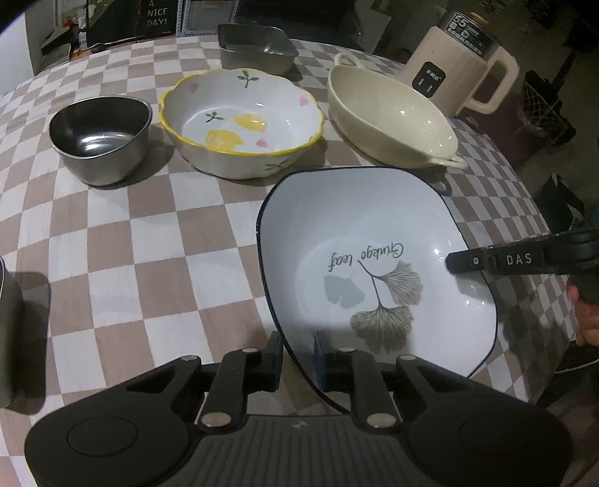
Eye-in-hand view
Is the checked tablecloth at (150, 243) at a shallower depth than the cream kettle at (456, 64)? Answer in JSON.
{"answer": true}

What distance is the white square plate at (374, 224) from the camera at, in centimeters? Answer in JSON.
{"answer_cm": 20.5}

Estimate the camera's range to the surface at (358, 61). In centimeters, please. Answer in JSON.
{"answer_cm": 27.8}

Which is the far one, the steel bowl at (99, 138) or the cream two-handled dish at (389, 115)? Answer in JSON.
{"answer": "cream two-handled dish"}

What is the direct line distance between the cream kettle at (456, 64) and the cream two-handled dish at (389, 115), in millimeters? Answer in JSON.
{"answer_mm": 188}

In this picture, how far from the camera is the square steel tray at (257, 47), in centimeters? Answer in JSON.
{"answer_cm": 30.8}

